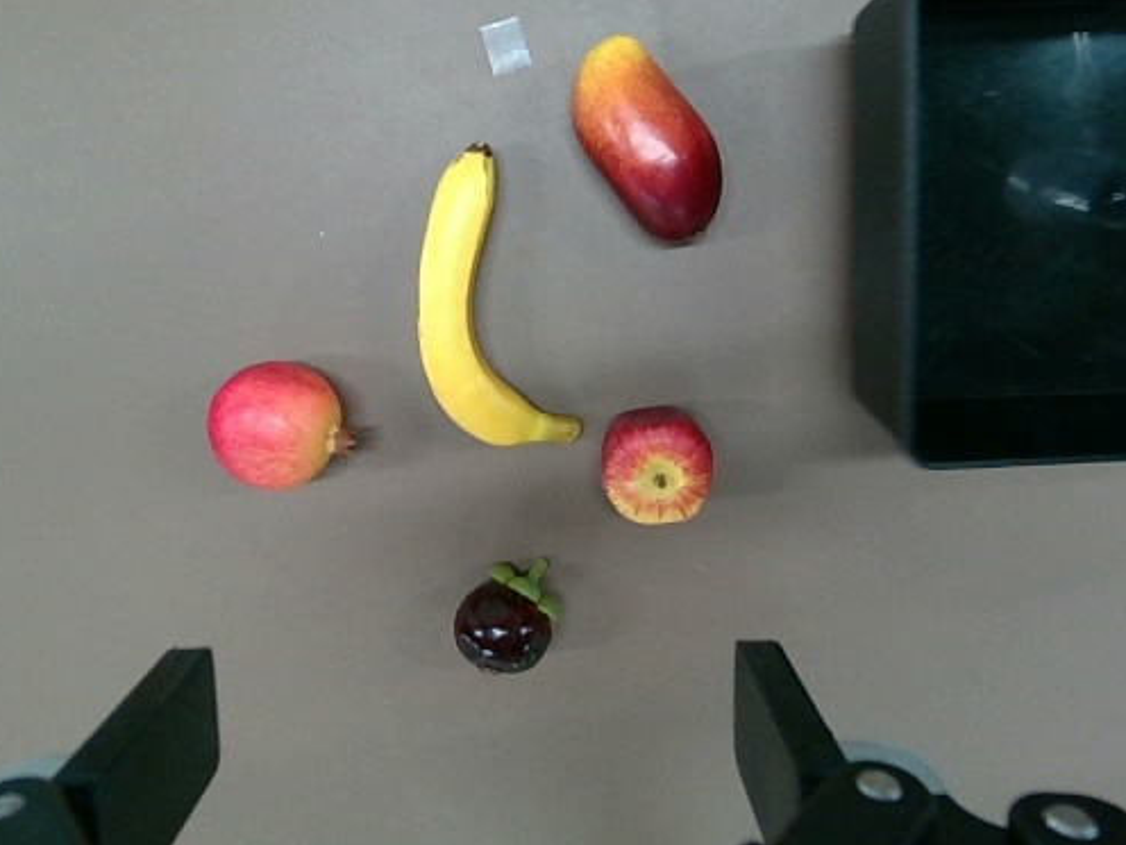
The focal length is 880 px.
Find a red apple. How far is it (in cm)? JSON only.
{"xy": [657, 459], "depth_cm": 50.4}
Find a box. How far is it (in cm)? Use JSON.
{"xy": [1056, 82], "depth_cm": 51.5}
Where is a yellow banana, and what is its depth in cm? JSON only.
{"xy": [486, 407], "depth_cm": 53.4}
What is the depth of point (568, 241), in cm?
54.7
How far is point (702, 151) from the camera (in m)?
0.49
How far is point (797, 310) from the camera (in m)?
0.55
